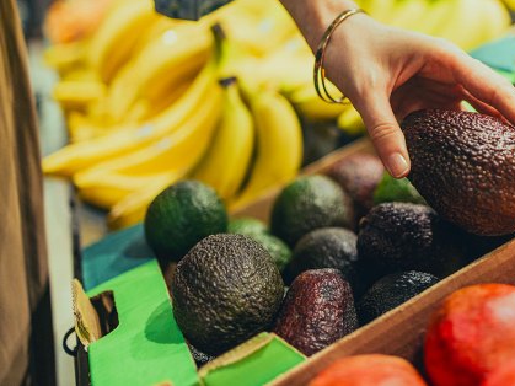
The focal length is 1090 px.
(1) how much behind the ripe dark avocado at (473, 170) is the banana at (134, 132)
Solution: Approx. 522 millimetres.
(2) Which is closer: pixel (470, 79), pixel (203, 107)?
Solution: Pixel (470, 79).
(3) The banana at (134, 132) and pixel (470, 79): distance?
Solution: Approx. 574 millimetres.
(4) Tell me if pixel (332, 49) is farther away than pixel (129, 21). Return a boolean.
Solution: False
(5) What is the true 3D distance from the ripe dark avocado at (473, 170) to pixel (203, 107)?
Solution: Approx. 556 millimetres.
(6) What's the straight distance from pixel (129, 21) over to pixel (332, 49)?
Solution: Approx. 735 millimetres.
